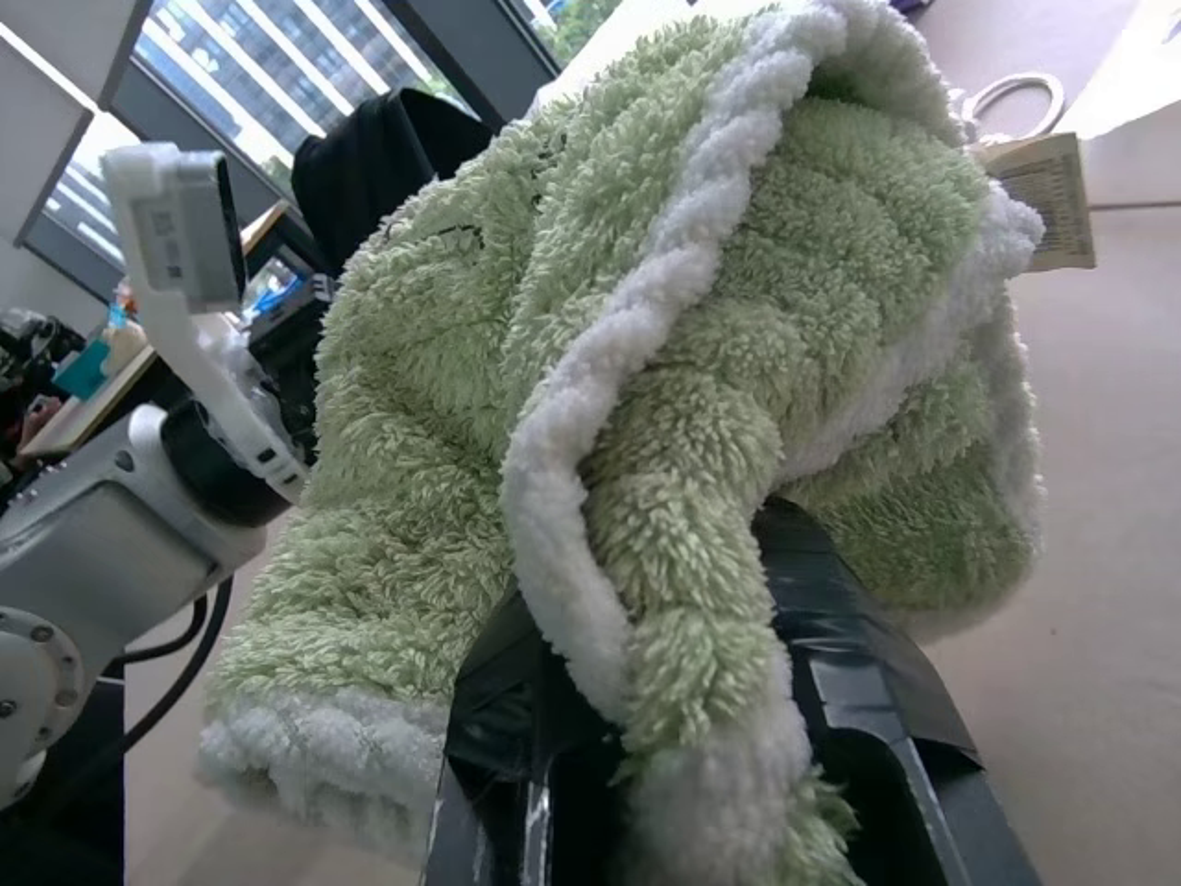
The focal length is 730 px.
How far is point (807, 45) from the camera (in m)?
0.069
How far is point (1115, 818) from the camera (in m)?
0.122
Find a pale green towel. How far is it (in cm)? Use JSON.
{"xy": [711, 285], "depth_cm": 6.7}
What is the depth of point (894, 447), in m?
0.085
